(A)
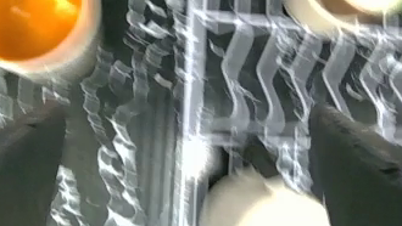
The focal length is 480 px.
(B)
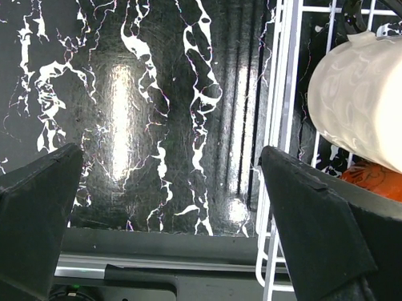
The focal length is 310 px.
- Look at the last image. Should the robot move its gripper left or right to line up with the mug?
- right
